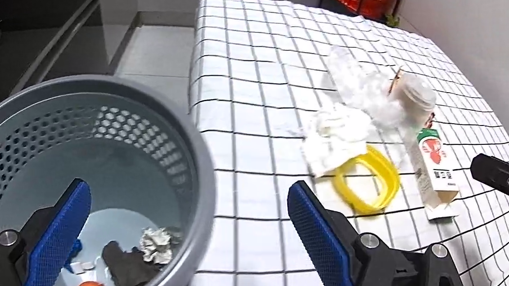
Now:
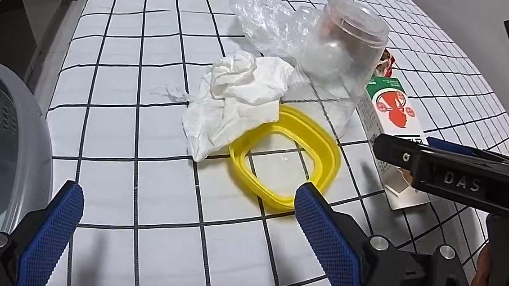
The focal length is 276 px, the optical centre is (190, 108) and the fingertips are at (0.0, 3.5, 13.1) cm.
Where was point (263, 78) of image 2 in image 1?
[354, 124]
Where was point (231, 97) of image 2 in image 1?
[334, 136]
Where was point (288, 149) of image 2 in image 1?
[366, 174]
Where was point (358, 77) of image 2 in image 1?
[410, 127]
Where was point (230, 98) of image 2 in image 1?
[334, 136]
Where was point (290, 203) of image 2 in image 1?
[373, 209]
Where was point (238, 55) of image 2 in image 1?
[337, 106]
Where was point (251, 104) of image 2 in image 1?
[348, 142]
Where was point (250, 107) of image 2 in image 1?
[347, 144]
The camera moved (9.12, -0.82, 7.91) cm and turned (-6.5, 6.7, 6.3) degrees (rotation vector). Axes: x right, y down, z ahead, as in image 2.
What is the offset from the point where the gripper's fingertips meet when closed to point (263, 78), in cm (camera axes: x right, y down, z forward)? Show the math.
Same point in image 1: (354, 124)
Lens distortion: too large to triangulate
Depth by eye ≈ 21.5 cm
Right of the camera ≈ 5.9 cm
Down from the camera ≈ -2.4 cm
From the fingertips = (right, down, depth) - fingertips = (5.9, -2.4, 21.5) - (0.0, 3.5, 13.1) = (5.9, -5.9, 8.4) cm
Between the fingers? no
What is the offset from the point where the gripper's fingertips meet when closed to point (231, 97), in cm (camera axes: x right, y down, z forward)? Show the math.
Same point in image 1: (334, 136)
Lens distortion: too large to triangulate
Depth by eye ≈ 20.0 cm
Right of the camera = (x - centre x) * depth / focal length = (231 - 190) * 20.0 / 276 = 3.0 cm
Down from the camera = (y - centre y) * depth / focal length = (97 - 108) * 20.0 / 276 = -0.8 cm
From the fingertips = (right, down, depth) - fingertips = (3.0, -0.8, 20.0) - (0.0, 3.5, 13.1) = (3.0, -4.3, 6.9) cm
Between the fingers? no
